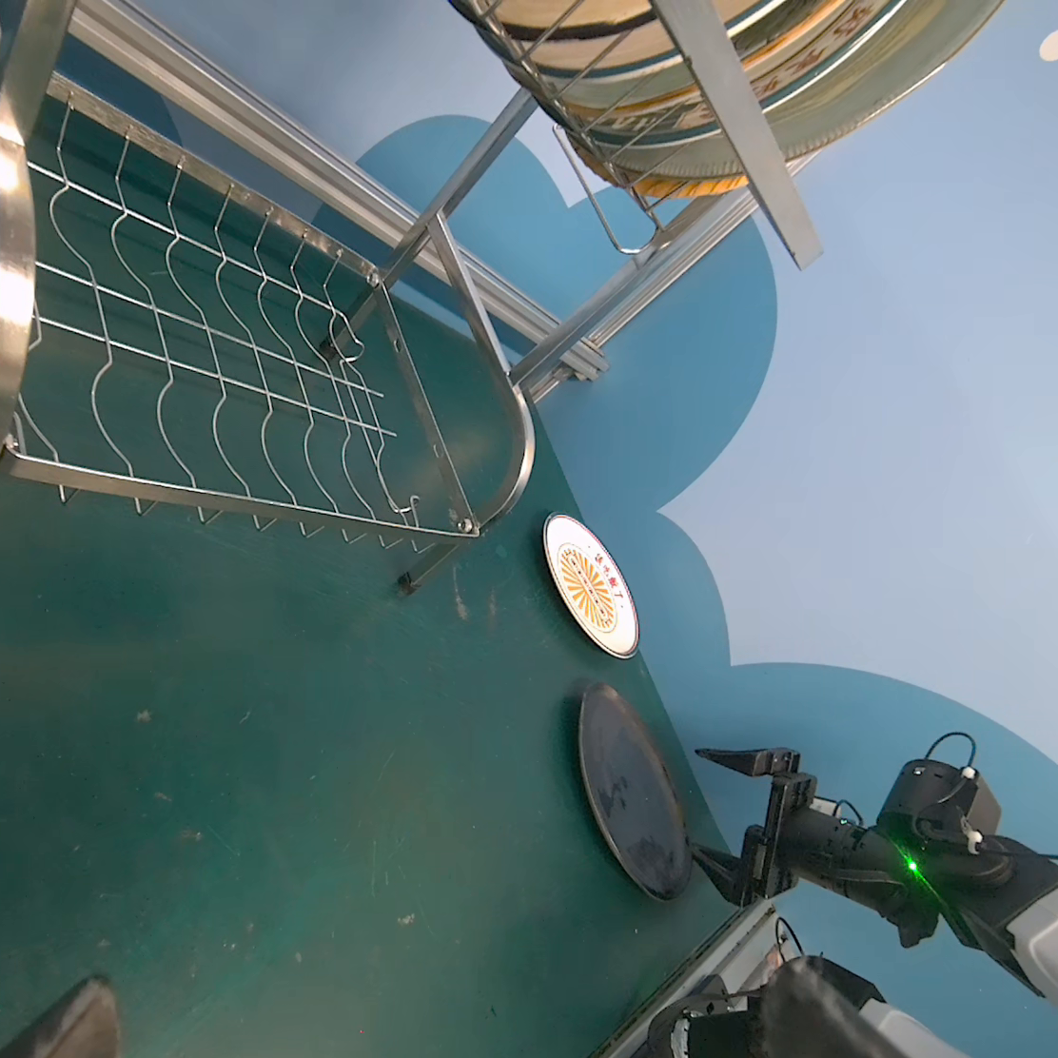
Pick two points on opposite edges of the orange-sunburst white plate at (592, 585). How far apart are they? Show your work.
Real size ≈ 17.4 cm
Opposite edges: (552, 514), (630, 658)
Size in pixels = √((630 − 552)² + (658 − 514)²) = 164 px
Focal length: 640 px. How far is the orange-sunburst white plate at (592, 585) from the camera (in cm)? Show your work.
Depth = focal length × real size / size in pixels = 640 × 17.4 / 164 = 67.9 cm
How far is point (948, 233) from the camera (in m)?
0.656
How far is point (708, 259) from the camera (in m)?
0.791
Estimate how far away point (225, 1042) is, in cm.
28.3
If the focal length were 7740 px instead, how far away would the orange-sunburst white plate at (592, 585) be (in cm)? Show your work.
Depth = focal length × real size / size in pixels = 7740 × 17.4 / 164 = 821.2 cm
